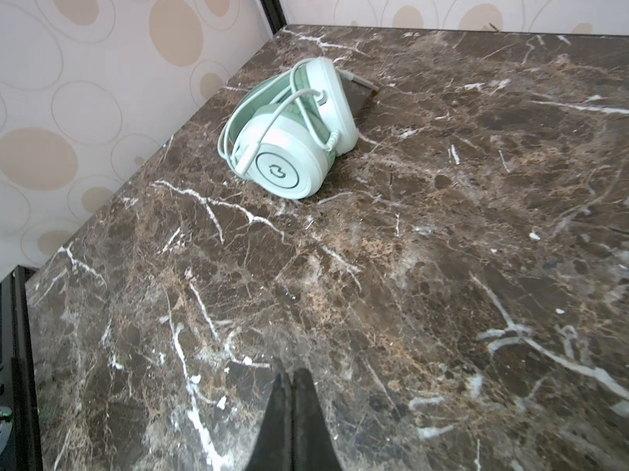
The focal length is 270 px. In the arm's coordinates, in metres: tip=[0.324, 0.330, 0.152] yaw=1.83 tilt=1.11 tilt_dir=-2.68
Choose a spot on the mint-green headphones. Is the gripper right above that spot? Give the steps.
Mint-green headphones: at (290, 128)
Going straight down, the gripper lands at: (358, 406)
Gap right in the picture ~ -0.017 m
Gap up in the picture ~ 0.202 m
Picture right, in the arm's axes = (cos(yaw), sin(yaw)) = (cos(1.83), sin(1.83)) = (-0.256, 0.967)
Picture up, in the arm's axes = (-sin(yaw), cos(yaw)) = (-0.967, -0.256)
Move = gap right * picture right + gap up * picture up = -0.017 * (-0.256, 0.967) + 0.202 * (-0.967, -0.256) = (-0.191, -0.068) m
Goal = tip + move = (0.324, 0.330) + (-0.191, -0.068) = (0.133, 0.262) m
Distance to move = sqrt((-0.191)**2 + (-0.068)**2) = 0.203 m
Lined up (within 0.02 m)? 0.203 >= 0.02, so no
